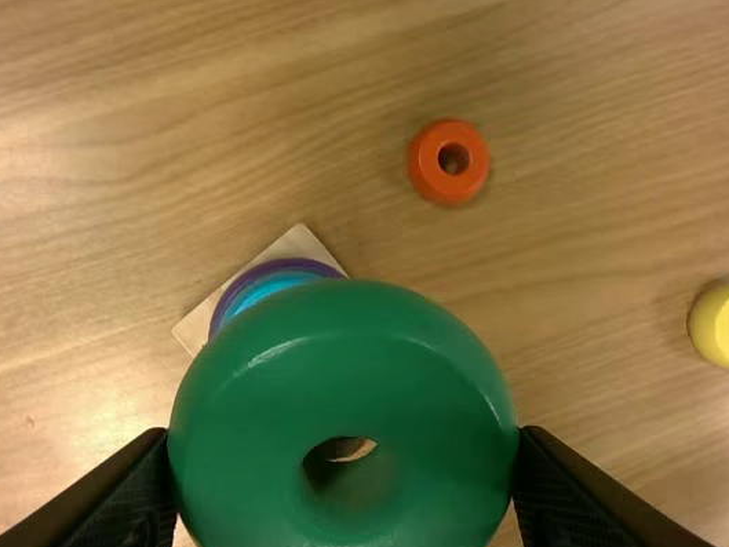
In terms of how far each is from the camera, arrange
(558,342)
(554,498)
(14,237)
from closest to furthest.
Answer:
(554,498) → (14,237) → (558,342)

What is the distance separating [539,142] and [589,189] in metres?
0.040

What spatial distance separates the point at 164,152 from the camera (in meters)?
0.273

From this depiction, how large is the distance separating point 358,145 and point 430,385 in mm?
230

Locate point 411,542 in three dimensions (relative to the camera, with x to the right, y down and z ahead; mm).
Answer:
(7, 42, 84)

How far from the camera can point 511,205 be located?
307 mm

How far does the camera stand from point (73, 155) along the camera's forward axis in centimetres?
26.5

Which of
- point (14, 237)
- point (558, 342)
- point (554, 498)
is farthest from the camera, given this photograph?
point (558, 342)

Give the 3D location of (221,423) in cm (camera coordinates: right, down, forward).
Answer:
(-2.0, 2.1, 7.5)

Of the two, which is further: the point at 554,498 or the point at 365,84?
the point at 365,84

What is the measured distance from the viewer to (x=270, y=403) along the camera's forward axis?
76 mm

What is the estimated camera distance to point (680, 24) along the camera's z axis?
32.6cm

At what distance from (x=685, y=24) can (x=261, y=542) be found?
372 millimetres

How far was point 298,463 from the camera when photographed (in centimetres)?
7.9

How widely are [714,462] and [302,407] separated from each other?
1.146 feet

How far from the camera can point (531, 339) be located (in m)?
0.309

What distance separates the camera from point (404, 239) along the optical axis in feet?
0.971

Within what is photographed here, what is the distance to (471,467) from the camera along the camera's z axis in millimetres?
82

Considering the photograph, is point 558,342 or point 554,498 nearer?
point 554,498

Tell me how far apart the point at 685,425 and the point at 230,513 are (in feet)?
1.085

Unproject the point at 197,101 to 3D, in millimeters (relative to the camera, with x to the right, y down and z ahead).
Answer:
(-86, -89, 276)

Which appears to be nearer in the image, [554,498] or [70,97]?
[554,498]

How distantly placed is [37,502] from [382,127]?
26.4 cm
